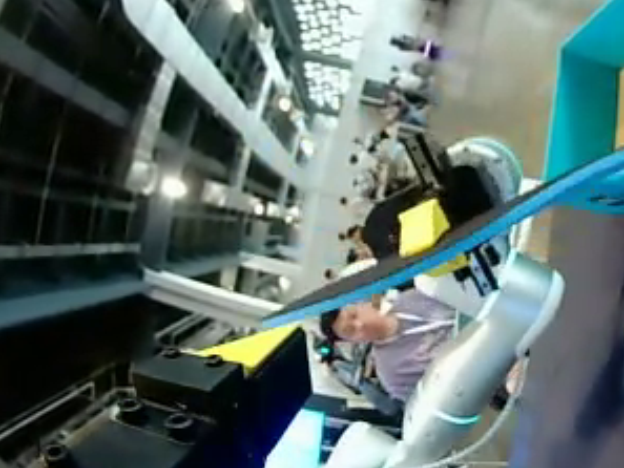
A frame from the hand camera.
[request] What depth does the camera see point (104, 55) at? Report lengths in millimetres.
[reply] 5605 mm
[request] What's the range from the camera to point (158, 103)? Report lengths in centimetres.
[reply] 684.6 cm
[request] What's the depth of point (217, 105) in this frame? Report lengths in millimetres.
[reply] 7798 mm
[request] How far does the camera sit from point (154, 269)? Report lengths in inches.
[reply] 304.5 in
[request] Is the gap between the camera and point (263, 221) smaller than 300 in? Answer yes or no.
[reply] no
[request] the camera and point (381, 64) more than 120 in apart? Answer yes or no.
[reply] yes
